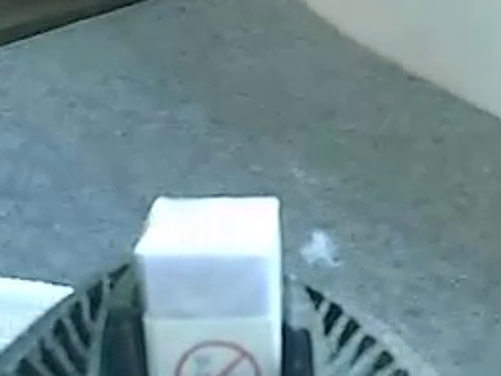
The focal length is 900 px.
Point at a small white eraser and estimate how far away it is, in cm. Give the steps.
Pixel: (210, 255)
Edge pixels: (136, 258), (280, 258)
Span in pixels = 280 - 136 = 144 px
True span ~ 1.8 cm
Depth = focal length * true span / span in pixels = 900 * 1.8 / 144 = 11.2 cm
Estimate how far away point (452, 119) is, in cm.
53.4
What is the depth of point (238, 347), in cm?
11.5
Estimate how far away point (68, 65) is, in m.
0.58
